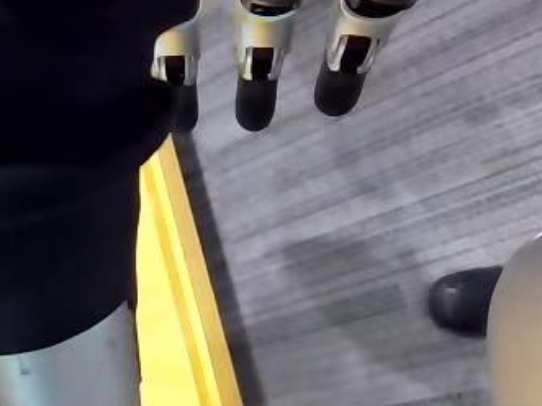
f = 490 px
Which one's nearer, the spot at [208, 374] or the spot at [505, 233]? The spot at [208, 374].
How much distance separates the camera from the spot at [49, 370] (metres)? 0.056 metres.
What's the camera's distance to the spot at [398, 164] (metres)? 0.622 metres.
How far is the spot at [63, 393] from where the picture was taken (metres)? 0.059 metres.
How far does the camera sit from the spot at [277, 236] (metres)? 0.646 metres.
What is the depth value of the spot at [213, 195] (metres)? 0.680 metres.
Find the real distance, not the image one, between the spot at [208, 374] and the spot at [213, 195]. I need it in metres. 0.287 metres.
